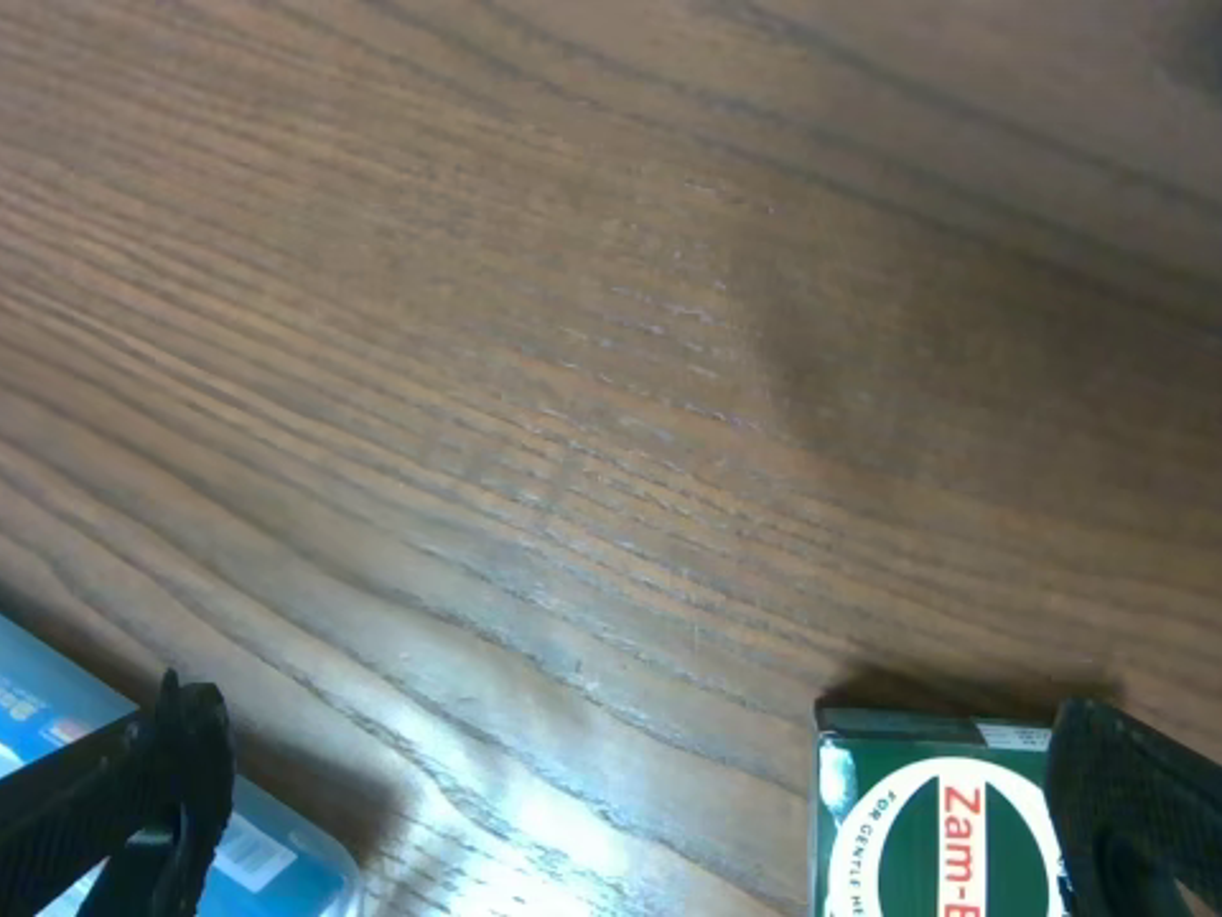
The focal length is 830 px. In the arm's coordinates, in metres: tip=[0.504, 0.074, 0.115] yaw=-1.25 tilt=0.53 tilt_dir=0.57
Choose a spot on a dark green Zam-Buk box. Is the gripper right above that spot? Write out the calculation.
Dark green Zam-Buk box: at (935, 839)
Where the gripper would land: (707, 625)
Error right in the image: about 0.052 m
Error up in the image: about -0.043 m
Image right, in the arm's axes = (cos(yaw), sin(yaw)) = (cos(-1.25), sin(-1.25)) = (0.315, -0.949)
Image up, in the arm's axes = (-sin(yaw), cos(yaw)) = (0.949, 0.315)
Move = error right * image right + error up * image up = 0.052 * (0.315, -0.949) + (-0.043) * (0.949, 0.315) = (-0.024, -0.063) m
Goal = tip + move = (0.504, 0.074) + (-0.024, -0.063) = (0.480, 0.011) m
Length of the move = sqrt((-0.024)^2 + (-0.063)^2) = 0.067 m
Lined up (within 0.02 m)? 0.067 >= 0.02, so no
